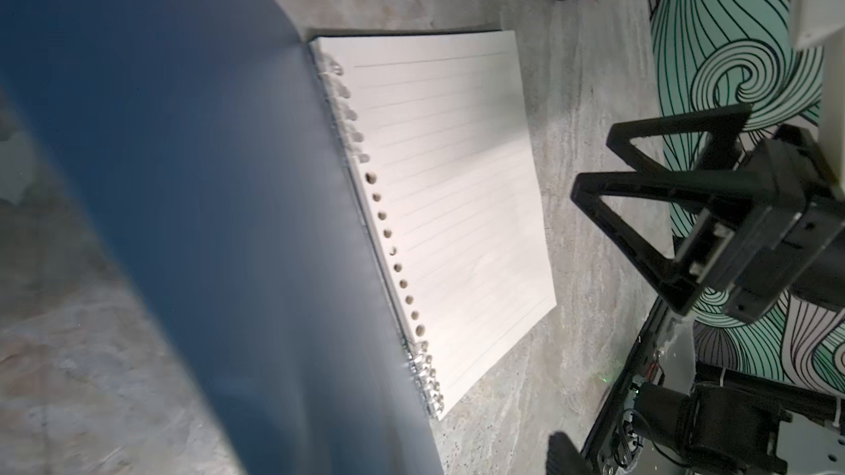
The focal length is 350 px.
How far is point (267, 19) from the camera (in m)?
0.146
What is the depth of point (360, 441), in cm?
19.0
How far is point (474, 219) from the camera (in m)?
0.239
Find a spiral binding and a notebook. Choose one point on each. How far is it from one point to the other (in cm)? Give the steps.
Spiral binding: at (331, 70), depth ≈ 16.5 cm
Notebook: at (424, 96), depth ≈ 20.2 cm
Gap across the image ≈ 3.9 cm
Depth gap = 20.2 - 16.5 = 3.7 cm
Total distance = sqrt(gap across the image^2 + depth gap^2) = sqrt(3.9^2 + 3.7^2) = 5.4 cm
